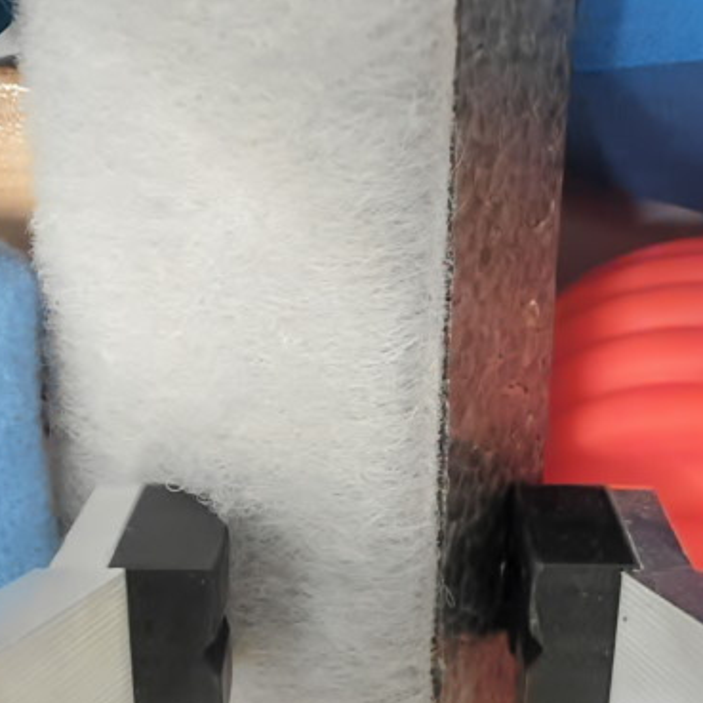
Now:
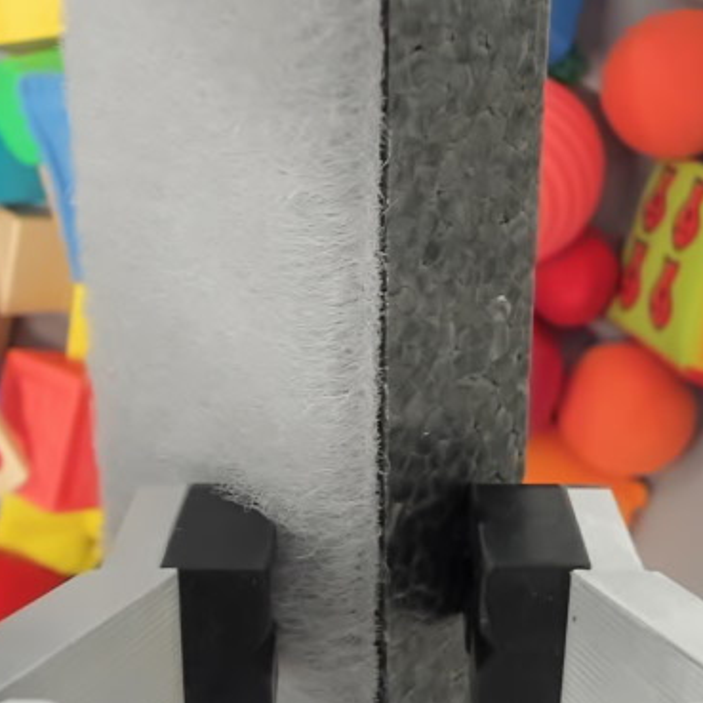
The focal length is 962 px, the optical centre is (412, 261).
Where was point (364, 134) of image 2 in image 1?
moved
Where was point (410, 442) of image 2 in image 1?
moved
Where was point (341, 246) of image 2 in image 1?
moved
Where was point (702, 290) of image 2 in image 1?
out of view
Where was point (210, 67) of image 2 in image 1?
moved
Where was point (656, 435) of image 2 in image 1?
out of view
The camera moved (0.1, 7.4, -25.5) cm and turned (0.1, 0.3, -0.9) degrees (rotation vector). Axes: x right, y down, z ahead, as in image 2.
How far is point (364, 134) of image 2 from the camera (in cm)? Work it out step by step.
Same point in image 1: it moved, so can't triangulate
Depth ≈ 11.7 cm
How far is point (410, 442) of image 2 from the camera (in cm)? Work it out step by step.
Same point in image 1: it moved, so can't triangulate
Depth ≈ 13.2 cm
